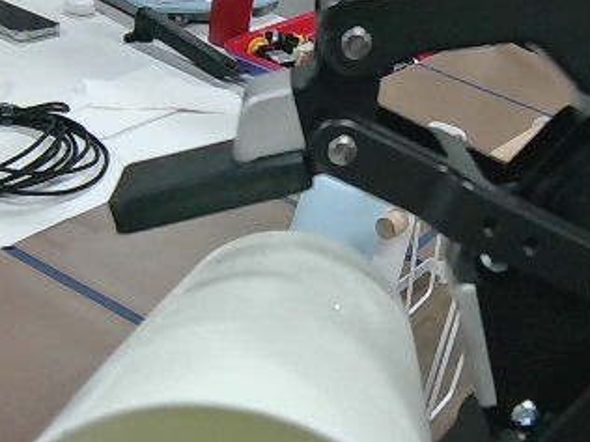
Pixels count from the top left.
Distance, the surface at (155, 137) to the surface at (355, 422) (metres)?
roughly 0.965 metres
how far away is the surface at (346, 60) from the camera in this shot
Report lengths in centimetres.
roughly 15.3 centimetres
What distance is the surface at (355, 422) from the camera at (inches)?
roughly 5.4 inches
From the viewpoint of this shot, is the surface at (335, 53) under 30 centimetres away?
yes
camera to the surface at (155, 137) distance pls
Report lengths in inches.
roughly 42.4 inches
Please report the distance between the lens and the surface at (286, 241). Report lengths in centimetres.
roughly 20.8 centimetres
